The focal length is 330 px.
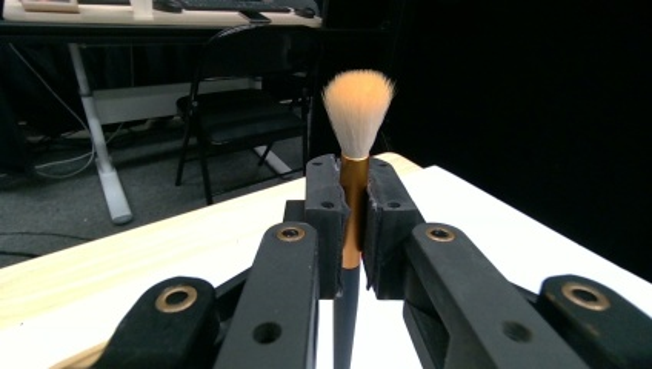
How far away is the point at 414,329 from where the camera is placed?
0.08 metres

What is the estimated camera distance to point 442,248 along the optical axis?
0.07 meters

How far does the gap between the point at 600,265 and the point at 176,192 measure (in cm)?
145.6

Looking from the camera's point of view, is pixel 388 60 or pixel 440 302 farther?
pixel 388 60

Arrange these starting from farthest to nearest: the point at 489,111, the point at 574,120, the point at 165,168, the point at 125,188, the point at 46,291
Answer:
the point at 165,168
the point at 125,188
the point at 489,111
the point at 574,120
the point at 46,291

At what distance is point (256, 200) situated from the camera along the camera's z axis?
1.621 ft

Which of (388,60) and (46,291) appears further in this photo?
(388,60)

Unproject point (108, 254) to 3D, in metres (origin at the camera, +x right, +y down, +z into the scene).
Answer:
(-0.246, 0.081, 0.377)

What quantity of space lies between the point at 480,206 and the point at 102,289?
0.51m

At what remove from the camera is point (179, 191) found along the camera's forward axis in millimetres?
1481

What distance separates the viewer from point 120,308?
0.988 feet

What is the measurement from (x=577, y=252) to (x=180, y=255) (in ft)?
1.68

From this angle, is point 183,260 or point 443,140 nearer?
point 183,260

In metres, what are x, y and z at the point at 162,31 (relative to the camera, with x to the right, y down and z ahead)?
(-0.427, -0.402, 0.871)

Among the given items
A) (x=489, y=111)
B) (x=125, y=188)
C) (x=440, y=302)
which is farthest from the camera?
(x=125, y=188)

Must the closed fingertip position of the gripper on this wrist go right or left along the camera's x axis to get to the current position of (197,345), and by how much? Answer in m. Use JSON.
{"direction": "left", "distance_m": 0.031}

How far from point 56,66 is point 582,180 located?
2.00 meters

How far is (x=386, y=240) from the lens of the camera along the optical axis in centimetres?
8.4

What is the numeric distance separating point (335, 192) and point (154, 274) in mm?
319

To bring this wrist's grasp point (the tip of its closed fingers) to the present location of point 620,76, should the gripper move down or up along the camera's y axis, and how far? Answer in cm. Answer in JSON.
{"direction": "up", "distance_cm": 26.5}

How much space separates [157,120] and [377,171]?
2.08 m

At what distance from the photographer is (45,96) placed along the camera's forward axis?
1481 mm

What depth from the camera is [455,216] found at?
19.14 inches

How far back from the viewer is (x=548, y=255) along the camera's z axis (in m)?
0.43

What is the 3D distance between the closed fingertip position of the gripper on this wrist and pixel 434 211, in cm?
40.7

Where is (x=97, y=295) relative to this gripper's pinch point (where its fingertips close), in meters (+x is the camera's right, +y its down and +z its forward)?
(-0.224, 0.099, 0.199)

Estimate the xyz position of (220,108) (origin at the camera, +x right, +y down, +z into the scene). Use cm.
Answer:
(-39.1, -28.5, 125.6)
